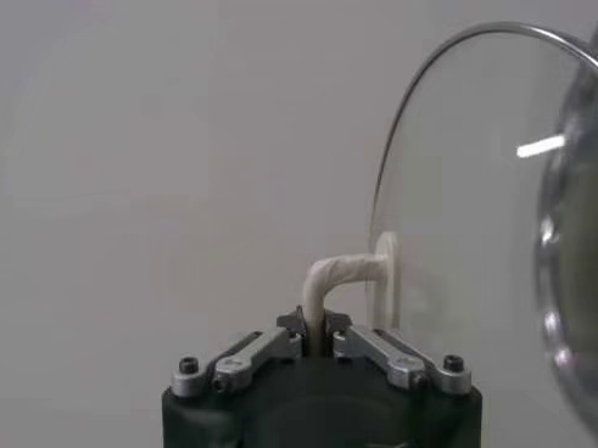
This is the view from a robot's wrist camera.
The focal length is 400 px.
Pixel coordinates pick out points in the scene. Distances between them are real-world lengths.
Compute the norm of the vector from the point at (x=408, y=60) to the point at (x=274, y=38). Answer in a sentence.
They're about 20 centimetres apart.
How far does the camera sit from the point at (x=242, y=286)? Tell me briefly.
Close to 57 centimetres.
Please report the distance between the lens and the point at (x=66, y=156). Answer in a sentence.
The depth is 60 centimetres.
